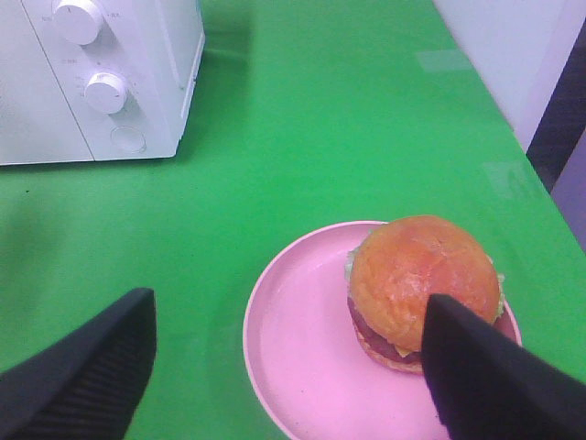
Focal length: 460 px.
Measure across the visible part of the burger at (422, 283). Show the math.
Actual size ≈ 10.9 cm
Endpoints: (355, 329), (479, 245)
Apparent size = √((479 - 355)² + (329 - 245)²) = 150 px
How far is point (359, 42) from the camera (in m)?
0.693
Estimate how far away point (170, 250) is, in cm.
44.4
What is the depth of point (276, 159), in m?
0.526
